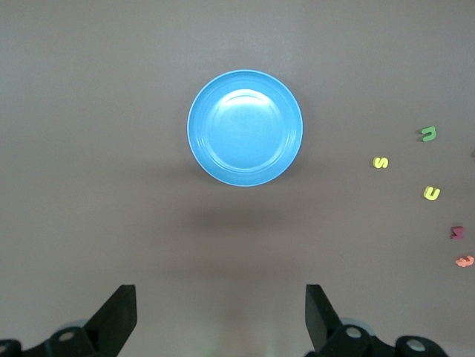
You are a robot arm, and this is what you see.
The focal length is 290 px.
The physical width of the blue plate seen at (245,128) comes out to 0.198 m.
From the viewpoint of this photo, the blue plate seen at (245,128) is 0.510 m away.
